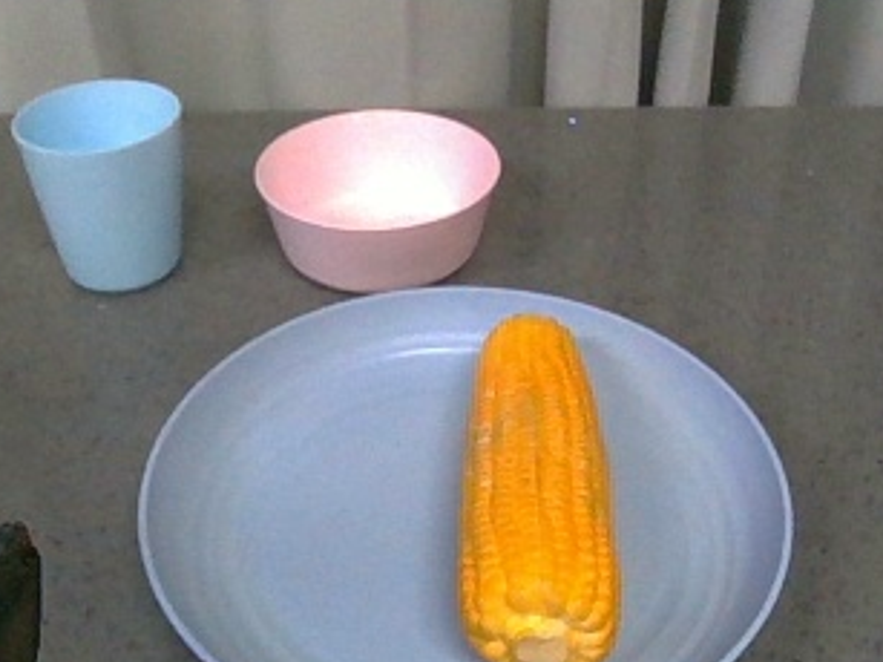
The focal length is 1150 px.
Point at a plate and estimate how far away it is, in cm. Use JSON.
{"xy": [303, 473], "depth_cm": 43.3}
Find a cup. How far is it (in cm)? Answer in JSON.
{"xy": [110, 243], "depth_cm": 52.9}
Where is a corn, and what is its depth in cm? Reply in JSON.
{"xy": [539, 554], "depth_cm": 34.3}
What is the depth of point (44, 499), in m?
0.432
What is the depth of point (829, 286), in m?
0.547
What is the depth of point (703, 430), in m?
0.429
